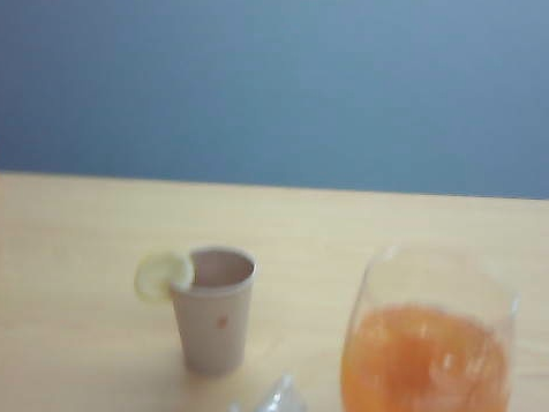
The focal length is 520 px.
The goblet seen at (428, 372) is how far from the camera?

Somewhere near 0.222 meters.

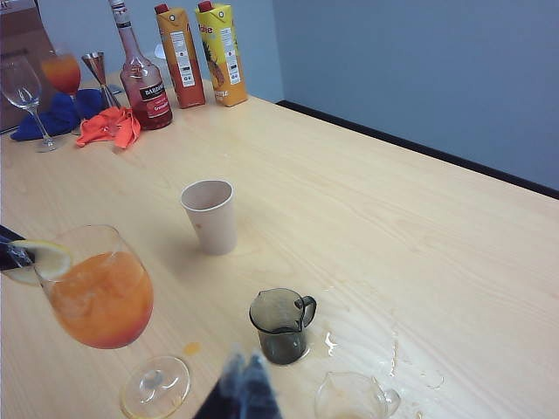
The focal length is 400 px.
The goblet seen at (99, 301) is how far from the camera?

Somewhere near 0.310 meters.

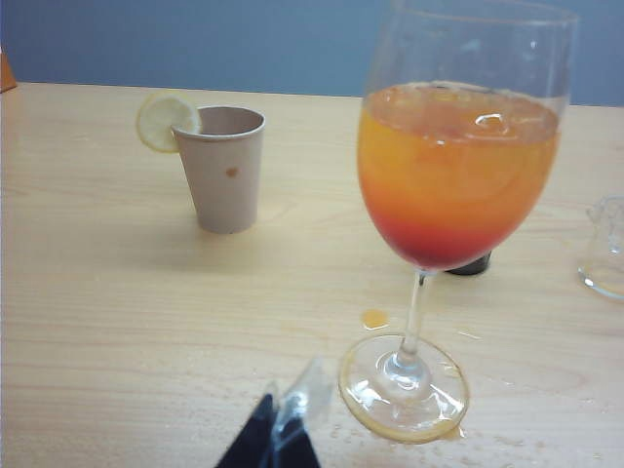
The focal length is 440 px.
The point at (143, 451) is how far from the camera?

Somewhere near 0.223 meters.

